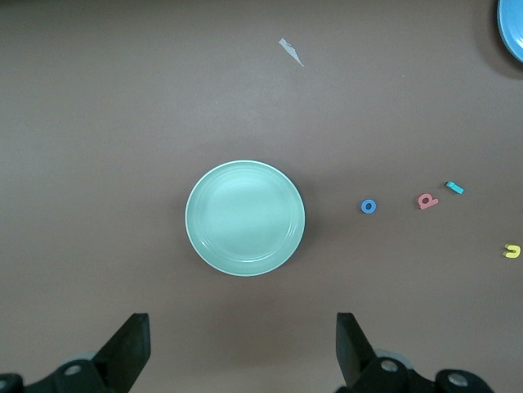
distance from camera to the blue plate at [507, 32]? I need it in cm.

48.3 cm.

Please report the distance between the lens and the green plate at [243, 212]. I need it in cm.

54.3 cm.

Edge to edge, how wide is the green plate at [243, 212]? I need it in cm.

19.6 cm.

